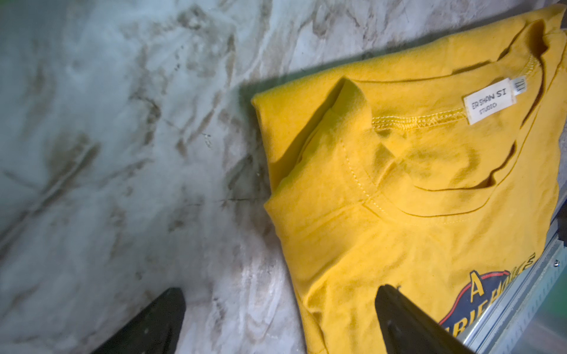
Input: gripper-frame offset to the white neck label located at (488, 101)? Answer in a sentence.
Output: I can touch the white neck label located at (488, 101) with my fingertips by moving 150 mm right, 72 mm up and 90 mm forward.
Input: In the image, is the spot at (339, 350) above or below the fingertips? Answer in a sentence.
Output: The spot at (339, 350) appears below the fingertips in the image.
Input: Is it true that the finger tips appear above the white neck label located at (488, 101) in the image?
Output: No.
